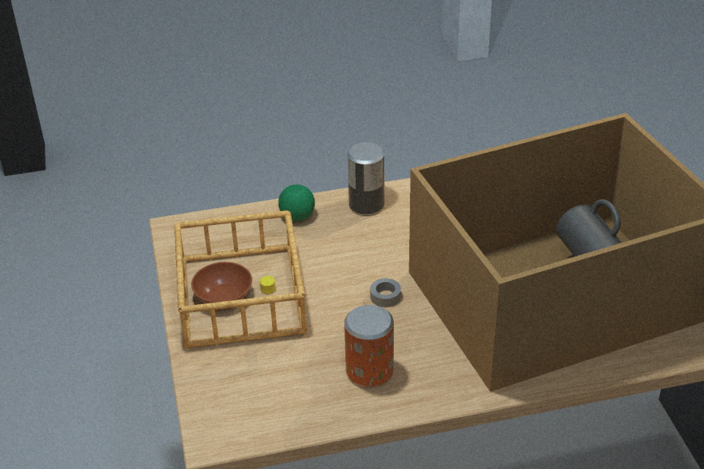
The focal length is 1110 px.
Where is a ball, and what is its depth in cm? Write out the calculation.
Position in the image: (297, 201)
Opposite edges: (283, 190), (311, 213)
Size in pixels = sqrt((311 - 283)**2 + (213 - 190)**2) = 36 px
Real size ~ 6.4 cm
Depth = focal length * real size / size in pixels = 1110 * 6.4 / 36 = 197.3 cm
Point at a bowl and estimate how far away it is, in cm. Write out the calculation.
Position in the image: (221, 282)
Opposite edges: (191, 285), (251, 278)
Size in pixels = sqrt((251 - 191)**2 + (285 - 278)**2) = 60 px
Real size ~ 10.1 cm
Depth = focal length * real size / size in pixels = 1110 * 10.1 / 60 = 186.8 cm
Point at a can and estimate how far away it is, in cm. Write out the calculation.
Position in the image: (369, 345)
Opposite edges: (368, 305), (368, 386)
Size in pixels = 386 - 305 = 81 px
Real size ~ 12.6 cm
Depth = focal length * real size / size in pixels = 1110 * 12.6 / 81 = 172.7 cm
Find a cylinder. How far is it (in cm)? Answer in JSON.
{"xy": [267, 284], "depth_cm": 185.5}
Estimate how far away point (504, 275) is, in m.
1.886
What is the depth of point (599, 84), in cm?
388.2
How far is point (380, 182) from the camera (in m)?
1.989
